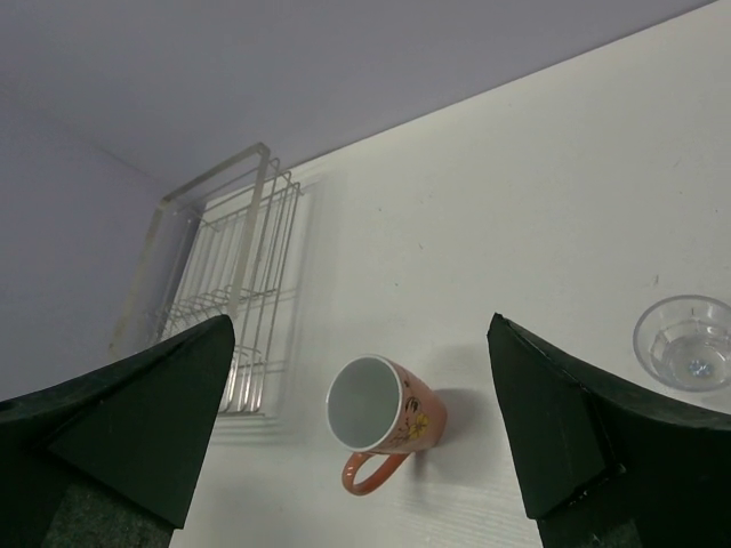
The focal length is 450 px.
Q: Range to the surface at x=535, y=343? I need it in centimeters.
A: 11.6
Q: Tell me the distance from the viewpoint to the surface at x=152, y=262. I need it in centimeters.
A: 89.5
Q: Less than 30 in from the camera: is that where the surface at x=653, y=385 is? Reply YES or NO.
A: YES
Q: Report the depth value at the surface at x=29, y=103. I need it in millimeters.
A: 748
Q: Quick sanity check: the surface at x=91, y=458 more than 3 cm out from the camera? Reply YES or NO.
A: YES
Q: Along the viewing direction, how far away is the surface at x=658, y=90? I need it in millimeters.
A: 443
